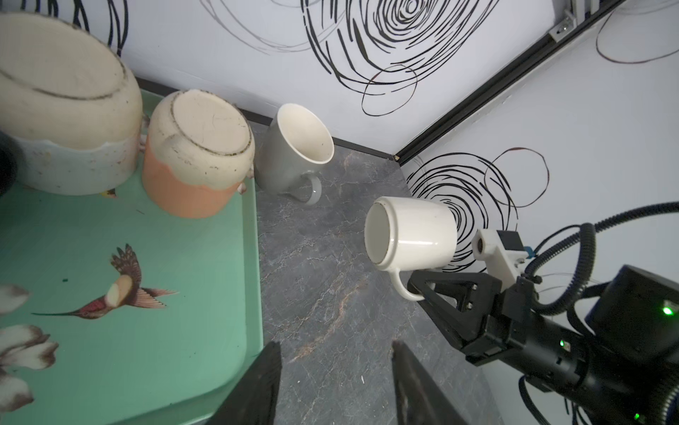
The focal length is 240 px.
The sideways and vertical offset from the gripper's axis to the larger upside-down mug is 17.3 centimeters to the left and 7.6 centimeters up.
